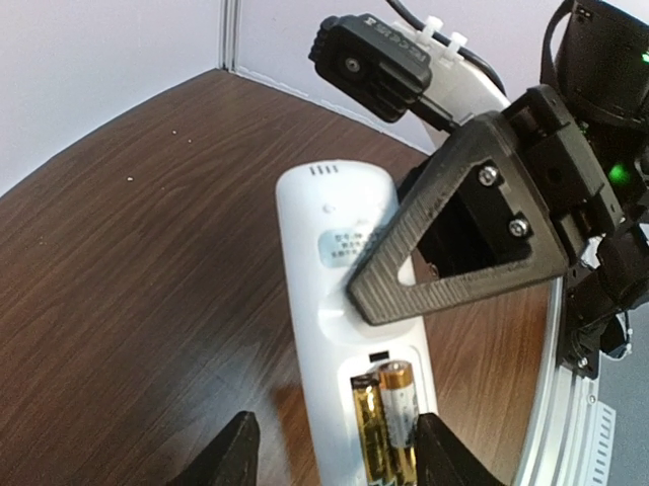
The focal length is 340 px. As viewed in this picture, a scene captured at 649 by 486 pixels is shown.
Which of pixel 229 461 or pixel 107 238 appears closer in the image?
pixel 229 461

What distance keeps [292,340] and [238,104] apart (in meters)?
0.415

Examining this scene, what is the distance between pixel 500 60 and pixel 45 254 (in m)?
0.649

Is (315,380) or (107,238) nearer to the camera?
(315,380)

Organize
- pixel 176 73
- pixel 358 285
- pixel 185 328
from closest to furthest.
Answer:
pixel 358 285 → pixel 185 328 → pixel 176 73

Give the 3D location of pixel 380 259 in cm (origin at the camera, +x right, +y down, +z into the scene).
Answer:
(1.4, 0.2, 9.9)

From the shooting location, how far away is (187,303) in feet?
0.977

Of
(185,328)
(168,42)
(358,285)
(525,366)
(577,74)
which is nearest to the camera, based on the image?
(358,285)

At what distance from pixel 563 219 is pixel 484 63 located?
7.6 cm

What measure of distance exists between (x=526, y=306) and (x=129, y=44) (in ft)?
2.296

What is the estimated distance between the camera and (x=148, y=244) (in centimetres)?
32.7

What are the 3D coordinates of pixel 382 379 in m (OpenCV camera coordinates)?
(0.015, 0.038, 0.098)

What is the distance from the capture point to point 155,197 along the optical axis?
368mm

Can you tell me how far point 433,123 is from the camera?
14.6 centimetres

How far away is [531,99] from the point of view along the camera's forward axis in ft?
0.339

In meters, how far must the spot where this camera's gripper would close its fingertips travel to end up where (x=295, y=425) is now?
0.181

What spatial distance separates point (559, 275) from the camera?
0.342 ft

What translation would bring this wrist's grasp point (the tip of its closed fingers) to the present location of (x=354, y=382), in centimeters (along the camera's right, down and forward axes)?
(0.5, -1.4, 0.5)

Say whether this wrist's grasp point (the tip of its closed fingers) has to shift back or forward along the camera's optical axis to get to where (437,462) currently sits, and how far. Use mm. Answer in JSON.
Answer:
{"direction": "back", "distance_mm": 23}

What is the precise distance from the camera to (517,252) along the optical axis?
0.358 feet

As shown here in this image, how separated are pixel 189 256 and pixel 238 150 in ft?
0.615

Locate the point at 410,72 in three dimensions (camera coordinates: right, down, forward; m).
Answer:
(0.031, -0.073, 0.122)

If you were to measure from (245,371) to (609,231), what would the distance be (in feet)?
0.882

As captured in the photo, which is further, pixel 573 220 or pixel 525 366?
pixel 525 366

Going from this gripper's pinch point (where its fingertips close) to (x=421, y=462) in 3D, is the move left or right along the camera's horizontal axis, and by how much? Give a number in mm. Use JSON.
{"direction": "right", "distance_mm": 24}

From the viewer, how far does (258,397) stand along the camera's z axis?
25.9cm

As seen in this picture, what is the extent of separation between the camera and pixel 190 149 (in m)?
0.431
